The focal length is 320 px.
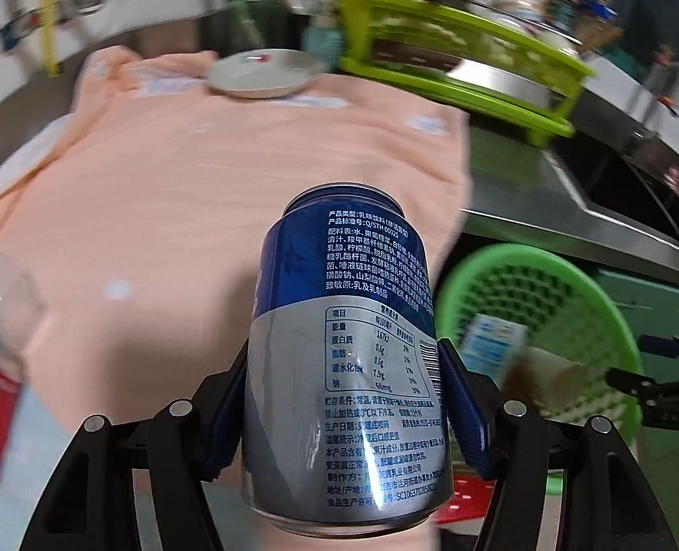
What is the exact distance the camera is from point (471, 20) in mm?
288

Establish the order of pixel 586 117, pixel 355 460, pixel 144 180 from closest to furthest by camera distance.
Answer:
pixel 355 460 < pixel 144 180 < pixel 586 117

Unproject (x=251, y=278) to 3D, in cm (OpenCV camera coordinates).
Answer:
(-5.9, 0.2, 21.0)

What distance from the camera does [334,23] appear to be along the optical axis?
404mm

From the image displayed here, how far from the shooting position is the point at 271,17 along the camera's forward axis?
0.44 meters

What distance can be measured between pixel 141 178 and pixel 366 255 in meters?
0.27

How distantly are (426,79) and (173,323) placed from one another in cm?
42.4

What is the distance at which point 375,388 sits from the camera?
83 millimetres

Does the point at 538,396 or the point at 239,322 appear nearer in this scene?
the point at 239,322

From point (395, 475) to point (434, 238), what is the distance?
9.71 inches

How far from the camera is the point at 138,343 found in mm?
171

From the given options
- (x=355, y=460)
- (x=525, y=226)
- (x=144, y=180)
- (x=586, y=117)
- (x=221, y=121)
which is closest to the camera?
(x=355, y=460)

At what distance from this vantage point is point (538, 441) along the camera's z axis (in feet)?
0.20

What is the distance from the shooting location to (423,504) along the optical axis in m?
0.07

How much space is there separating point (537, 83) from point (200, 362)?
1.718 ft

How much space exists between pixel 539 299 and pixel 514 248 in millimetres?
96

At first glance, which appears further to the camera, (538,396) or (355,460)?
(538,396)

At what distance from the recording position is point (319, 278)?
0.327 feet

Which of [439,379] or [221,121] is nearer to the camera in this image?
[439,379]

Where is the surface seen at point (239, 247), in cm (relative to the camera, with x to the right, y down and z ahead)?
(-7.3, -2.0, 22.5)

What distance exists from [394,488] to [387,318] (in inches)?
2.01

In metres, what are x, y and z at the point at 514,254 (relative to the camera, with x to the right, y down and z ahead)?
(0.194, -0.022, 0.316)

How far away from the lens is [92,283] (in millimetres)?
189
